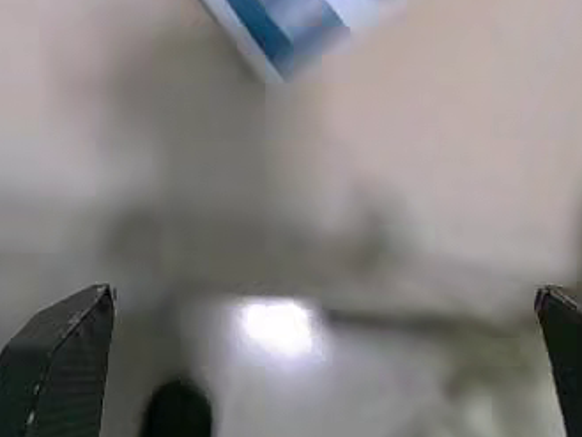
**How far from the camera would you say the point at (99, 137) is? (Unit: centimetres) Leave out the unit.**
24.3

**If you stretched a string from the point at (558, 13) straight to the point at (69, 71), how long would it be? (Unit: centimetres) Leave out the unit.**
16.9

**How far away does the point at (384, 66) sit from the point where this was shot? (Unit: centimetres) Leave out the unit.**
24.4

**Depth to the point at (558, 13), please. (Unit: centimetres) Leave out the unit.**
25.5

